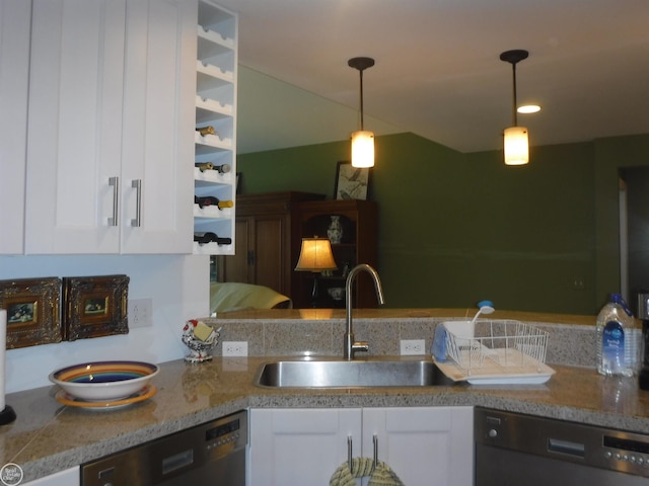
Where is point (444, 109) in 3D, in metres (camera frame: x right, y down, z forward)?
(0.83, -0.92, 3.69)

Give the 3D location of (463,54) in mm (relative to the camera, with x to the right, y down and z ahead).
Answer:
(687, -932, 2635)

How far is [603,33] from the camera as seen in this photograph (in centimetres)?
237

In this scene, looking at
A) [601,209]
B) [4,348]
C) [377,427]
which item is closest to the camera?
[4,348]

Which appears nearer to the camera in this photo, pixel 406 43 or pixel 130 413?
pixel 130 413

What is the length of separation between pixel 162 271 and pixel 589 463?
5.20 ft

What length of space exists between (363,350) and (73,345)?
3.39ft

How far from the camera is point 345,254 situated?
227 inches

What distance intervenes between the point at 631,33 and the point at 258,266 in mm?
4347

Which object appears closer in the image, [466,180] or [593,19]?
[593,19]

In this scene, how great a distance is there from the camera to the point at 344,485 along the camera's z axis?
135 centimetres

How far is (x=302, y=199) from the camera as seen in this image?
19.3 feet

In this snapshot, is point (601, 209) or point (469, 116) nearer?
point (469, 116)

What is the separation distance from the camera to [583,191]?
15.5 ft

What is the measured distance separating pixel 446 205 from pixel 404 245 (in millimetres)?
609

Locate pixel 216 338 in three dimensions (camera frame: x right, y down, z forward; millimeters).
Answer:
(-429, 381, 2125)

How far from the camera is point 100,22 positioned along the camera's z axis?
1.58m

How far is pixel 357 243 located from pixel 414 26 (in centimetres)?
329

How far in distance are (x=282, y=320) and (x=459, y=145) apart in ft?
10.8

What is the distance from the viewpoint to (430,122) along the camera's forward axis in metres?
4.05

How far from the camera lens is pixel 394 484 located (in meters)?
1.30

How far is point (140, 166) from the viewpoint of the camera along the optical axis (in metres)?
1.69

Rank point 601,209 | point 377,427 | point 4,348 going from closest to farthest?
point 4,348, point 377,427, point 601,209
